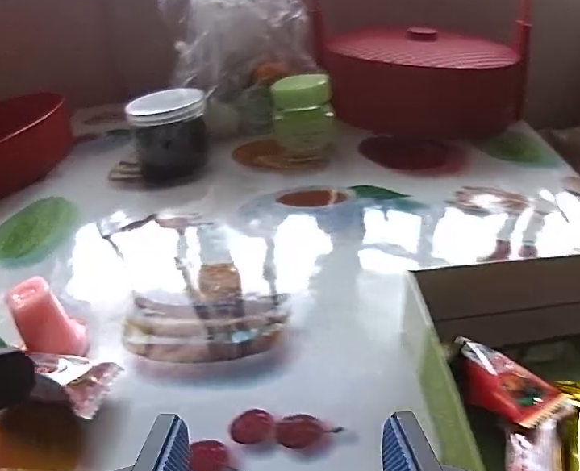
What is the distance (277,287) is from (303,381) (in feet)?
0.236

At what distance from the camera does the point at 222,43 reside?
1.527ft

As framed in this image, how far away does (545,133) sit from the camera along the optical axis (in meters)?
0.664

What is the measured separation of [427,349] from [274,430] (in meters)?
0.075

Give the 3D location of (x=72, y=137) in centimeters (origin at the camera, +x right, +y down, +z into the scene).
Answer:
(-24.3, -11.6, 51.5)

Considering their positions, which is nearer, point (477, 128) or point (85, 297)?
point (85, 297)

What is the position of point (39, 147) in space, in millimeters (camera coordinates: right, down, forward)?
(-247, -93, 447)

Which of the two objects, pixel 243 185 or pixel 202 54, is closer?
pixel 243 185

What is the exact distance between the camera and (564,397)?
18.3cm

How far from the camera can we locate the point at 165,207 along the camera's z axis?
1.232ft

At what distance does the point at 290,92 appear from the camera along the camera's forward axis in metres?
0.412

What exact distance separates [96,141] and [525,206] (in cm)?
43.6

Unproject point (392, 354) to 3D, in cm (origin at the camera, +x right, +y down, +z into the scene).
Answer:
(5.1, 5.8, 23.6)

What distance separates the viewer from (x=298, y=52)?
482 millimetres

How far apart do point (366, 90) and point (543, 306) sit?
0.931ft

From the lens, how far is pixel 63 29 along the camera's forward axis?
0.603 m

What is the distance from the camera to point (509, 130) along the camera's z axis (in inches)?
18.80

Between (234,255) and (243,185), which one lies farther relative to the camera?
(243,185)

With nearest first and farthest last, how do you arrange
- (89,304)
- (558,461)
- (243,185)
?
(558,461)
(89,304)
(243,185)

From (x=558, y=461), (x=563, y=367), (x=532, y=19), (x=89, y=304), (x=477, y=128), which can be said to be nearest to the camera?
(x=558, y=461)

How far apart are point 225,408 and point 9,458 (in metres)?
0.110

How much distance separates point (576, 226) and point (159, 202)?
317 millimetres

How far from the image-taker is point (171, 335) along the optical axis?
0.257m
